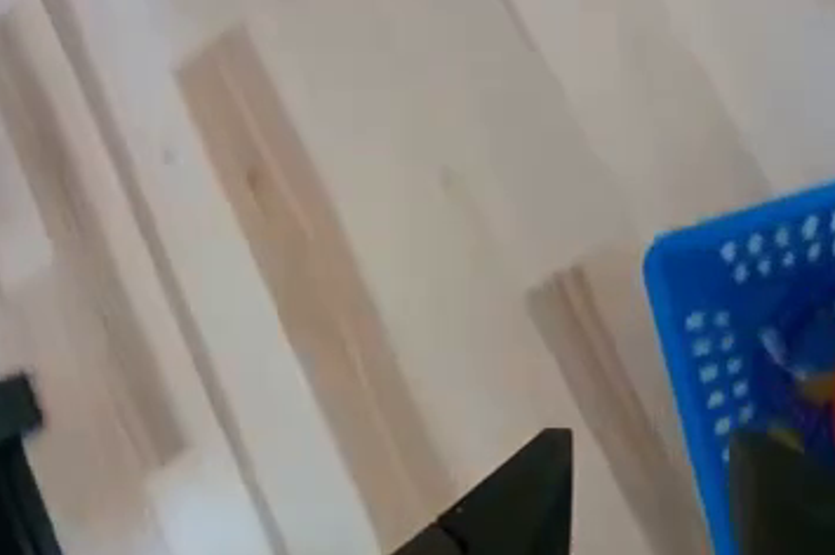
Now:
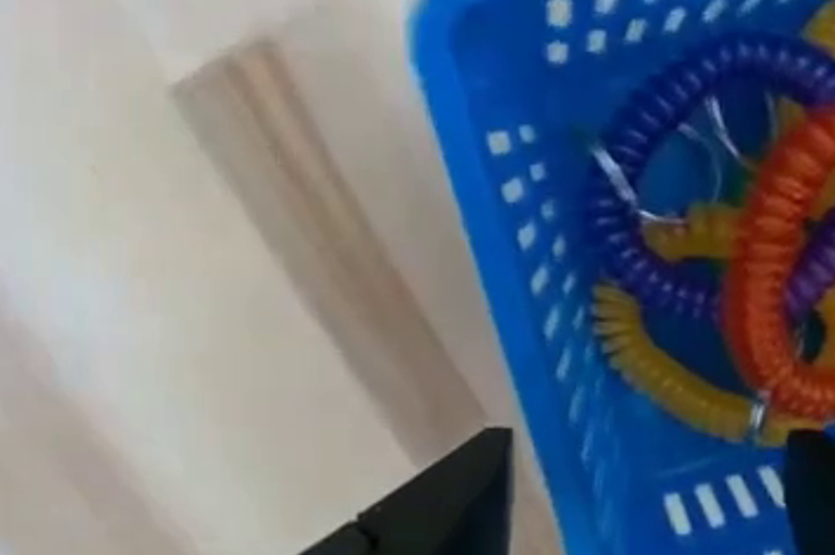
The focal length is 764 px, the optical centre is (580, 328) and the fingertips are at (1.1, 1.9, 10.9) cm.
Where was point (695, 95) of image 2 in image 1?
[828, 294]
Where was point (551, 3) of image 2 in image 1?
[724, 247]
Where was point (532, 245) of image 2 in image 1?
[709, 380]
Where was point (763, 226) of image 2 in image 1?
out of view
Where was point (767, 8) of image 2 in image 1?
out of view
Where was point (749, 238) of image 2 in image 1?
out of view
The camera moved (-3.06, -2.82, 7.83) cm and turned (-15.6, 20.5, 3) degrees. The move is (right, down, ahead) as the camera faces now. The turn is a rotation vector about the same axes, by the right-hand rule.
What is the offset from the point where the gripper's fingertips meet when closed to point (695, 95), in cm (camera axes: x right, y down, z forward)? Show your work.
Match in image 1: (828, 294)
Lens distortion: small
Corrected for the turn = (828, 294) rotated by (15.6, -20.5, -3) degrees = (542, 77)
Disparity in x = 542 − 695 = -153 px
Pixels from centre = 542 − 580 = -38 px
Depth = (focal length × move right − pixels from centre × move ahead) / disparity = (764 × (-3.06) − (-38) × 7.83) / (-153) = (-2337.84 − (-297.54)) / (-153) = -2040.3 / (-153) = 13.3 cm
Right of the camera = (x − centre x) × depth / focal length = (695 − 580) × 13.3 / 764 = 2.0 cm
Down from the camera = (y − centre y) × depth / focal length = (95 − 328) × 13.3 / 764 = -4.1 cm
From the fingertips = (right, down, depth) − fingertips = (2.0, -4.1, 13.3) − (1.1, 1.9, 10.9) = (0.9, -6.0, 2.4) cm
Between the fingers? no
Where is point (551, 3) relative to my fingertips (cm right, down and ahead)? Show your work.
Match in image 1: (724, 247)
Lens distortion: small
Corrected for the turn = (724, 247) rotated by (15.6, -20.5, -3) degrees = (436, 22)
Disparity in x = 436 − 551 = -115 px
Pixels from centre = 436 − 580 = -144 px
Depth = (focal length × move right − pixels from centre × move ahead) / disparity = (764 × (-3.06) − (-144) × 7.83) / (-115) = (-2337.84 − (-1127.52)) / (-115) = -1210.32 / (-115) = 10.5 cm
Right of the camera = (x − centre x) × depth / focal length = (551 − 580) × 10.5 / 764 = -0.4 cm
Down from the camera = (y − centre y) × depth / focal length = (3 − 328) × 10.5 / 764 = -4.5 cm
From the fingertips = (right, down, depth) − fingertips = (-0.4, -4.5, 10.5) − (1.1, 1.9, 10.9) = (-1.5, -6.4, -0.4) cm
Between the fingers? no
